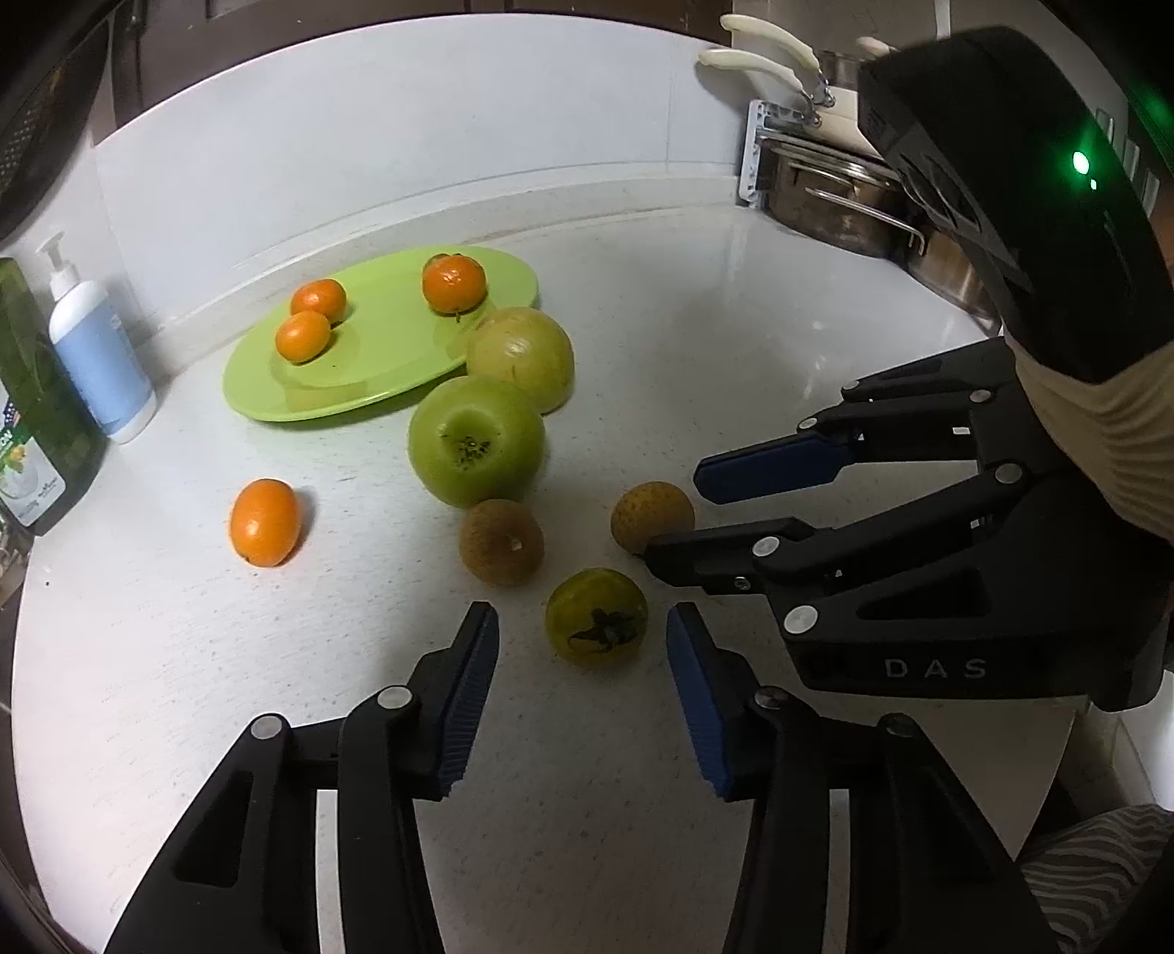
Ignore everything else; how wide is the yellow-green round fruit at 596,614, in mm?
Approx. 29 mm.
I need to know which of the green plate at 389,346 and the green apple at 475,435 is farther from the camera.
The green plate.
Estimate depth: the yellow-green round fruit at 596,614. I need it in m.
Approx. 0.119 m.
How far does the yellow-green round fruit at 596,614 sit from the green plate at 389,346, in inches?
Approx. 8.7 in.
